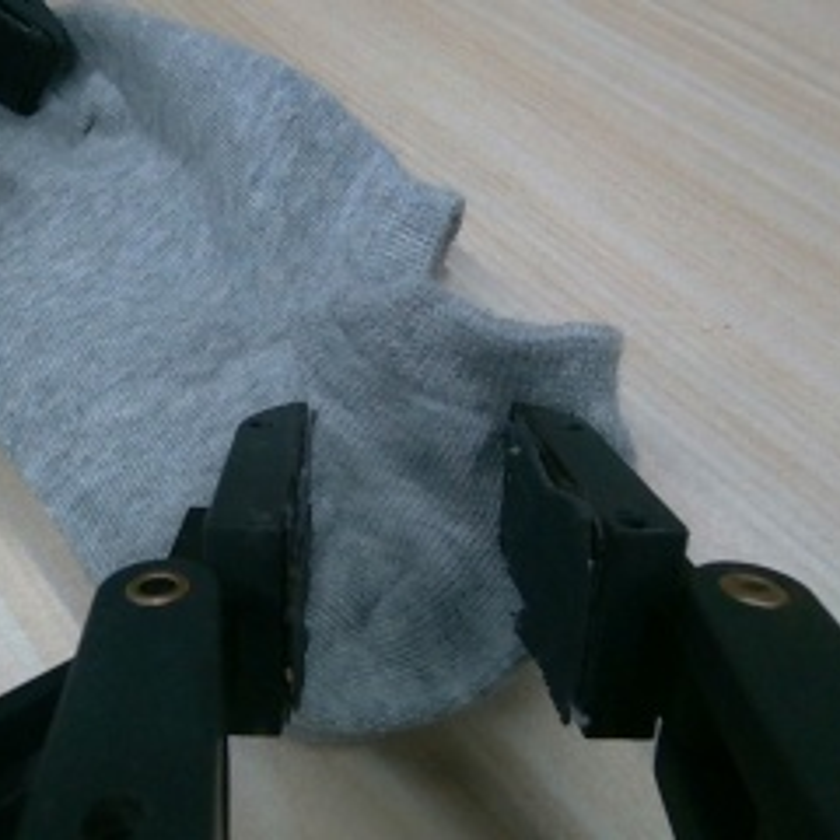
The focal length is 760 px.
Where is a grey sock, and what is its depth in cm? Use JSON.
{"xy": [180, 281], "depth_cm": 12.5}
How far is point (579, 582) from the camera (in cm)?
7.1
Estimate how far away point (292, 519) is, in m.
0.07
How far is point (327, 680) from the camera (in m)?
0.09
